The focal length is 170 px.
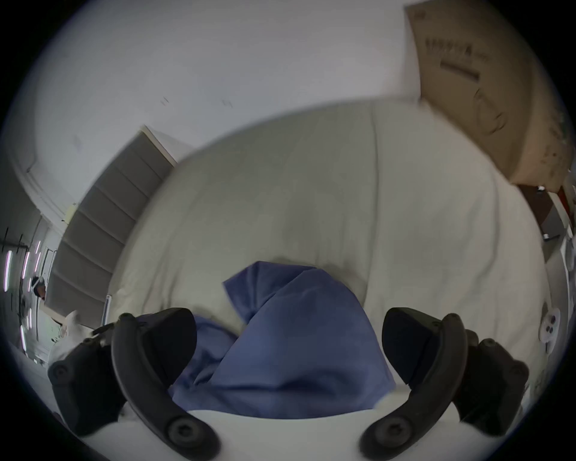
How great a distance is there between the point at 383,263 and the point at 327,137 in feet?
1.06

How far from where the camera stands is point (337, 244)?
22.8 centimetres

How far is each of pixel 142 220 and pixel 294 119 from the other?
770mm

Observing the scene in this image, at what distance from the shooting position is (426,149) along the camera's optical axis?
253 millimetres

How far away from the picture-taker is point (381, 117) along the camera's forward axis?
14.03 inches

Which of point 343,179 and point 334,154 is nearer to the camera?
point 343,179

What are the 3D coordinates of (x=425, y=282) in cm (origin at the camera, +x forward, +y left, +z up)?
(15.8, -16.8, -6.4)

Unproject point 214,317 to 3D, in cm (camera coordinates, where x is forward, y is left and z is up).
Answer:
(23.6, 11.9, -13.9)

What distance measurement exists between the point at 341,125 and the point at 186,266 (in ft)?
1.68

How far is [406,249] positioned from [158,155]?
127.6 centimetres

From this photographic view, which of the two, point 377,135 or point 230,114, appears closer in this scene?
point 377,135

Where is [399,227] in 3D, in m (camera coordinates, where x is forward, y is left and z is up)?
(0.206, -0.156, 0.005)

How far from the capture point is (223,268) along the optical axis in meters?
0.28

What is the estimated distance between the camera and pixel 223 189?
0.41 metres

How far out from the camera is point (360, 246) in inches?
8.43

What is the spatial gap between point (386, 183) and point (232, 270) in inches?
11.71

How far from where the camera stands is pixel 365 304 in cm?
17.6

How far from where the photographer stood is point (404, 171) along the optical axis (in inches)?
9.72

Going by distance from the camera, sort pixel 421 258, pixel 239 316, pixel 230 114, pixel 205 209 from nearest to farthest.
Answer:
pixel 421 258 → pixel 239 316 → pixel 205 209 → pixel 230 114

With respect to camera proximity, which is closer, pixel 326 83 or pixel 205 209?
pixel 205 209

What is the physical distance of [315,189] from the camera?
0.29m

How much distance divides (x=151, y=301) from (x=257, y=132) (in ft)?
2.02

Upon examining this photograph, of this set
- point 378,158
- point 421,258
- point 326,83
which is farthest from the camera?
point 326,83
